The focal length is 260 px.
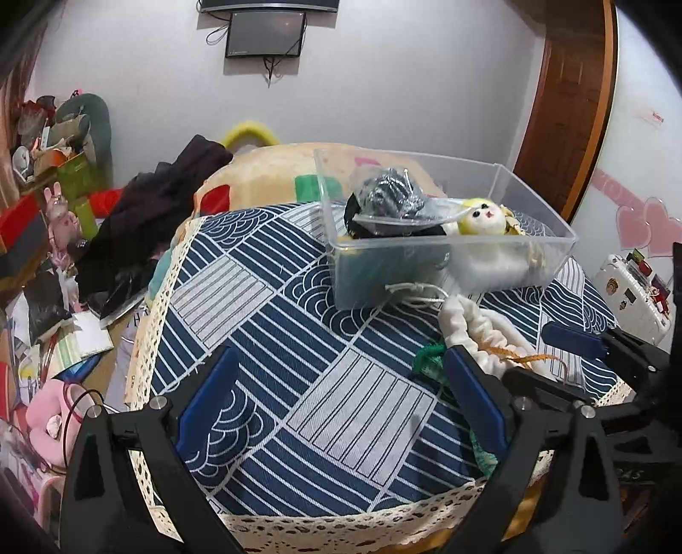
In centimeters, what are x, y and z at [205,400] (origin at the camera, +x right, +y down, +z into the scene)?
(-4.7, 4.3, 7.4)

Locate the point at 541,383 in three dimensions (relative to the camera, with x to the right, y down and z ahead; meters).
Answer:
(0.100, 0.054, 0.095)

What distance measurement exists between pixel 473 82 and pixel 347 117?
1.016 meters

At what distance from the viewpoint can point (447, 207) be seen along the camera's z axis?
0.557ft

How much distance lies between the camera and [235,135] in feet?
4.110

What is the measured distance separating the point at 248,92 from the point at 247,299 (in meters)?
1.447

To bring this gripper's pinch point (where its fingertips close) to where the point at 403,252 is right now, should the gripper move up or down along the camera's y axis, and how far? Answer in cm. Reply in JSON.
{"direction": "up", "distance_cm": 5.0}

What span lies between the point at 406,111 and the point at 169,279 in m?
1.724

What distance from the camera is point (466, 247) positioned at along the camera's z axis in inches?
6.69

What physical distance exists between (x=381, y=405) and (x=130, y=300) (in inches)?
23.45

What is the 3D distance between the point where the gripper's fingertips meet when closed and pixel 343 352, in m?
0.054

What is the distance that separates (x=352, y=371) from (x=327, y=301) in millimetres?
64

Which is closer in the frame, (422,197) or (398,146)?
(422,197)

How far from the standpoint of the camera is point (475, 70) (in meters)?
1.262

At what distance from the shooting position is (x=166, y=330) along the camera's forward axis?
0.574ft

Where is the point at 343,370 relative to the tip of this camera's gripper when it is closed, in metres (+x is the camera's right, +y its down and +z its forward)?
(0.001, 0.029, 0.040)

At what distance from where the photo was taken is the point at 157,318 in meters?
0.181

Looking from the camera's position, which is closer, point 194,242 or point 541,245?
point 541,245

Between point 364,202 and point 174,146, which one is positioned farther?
point 174,146

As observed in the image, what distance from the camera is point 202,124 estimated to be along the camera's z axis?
1.152 metres

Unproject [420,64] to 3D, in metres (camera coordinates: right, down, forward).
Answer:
(0.496, -1.337, 1.211)

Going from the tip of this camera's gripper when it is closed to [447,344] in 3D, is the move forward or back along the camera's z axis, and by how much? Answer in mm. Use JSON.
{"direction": "forward", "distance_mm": 19}

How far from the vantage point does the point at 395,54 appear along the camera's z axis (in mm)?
1145

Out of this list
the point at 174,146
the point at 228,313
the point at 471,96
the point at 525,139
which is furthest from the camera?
the point at 525,139

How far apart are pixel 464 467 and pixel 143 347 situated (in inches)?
9.78

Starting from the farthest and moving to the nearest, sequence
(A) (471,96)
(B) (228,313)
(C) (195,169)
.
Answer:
1. (A) (471,96)
2. (C) (195,169)
3. (B) (228,313)

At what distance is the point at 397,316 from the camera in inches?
8.10
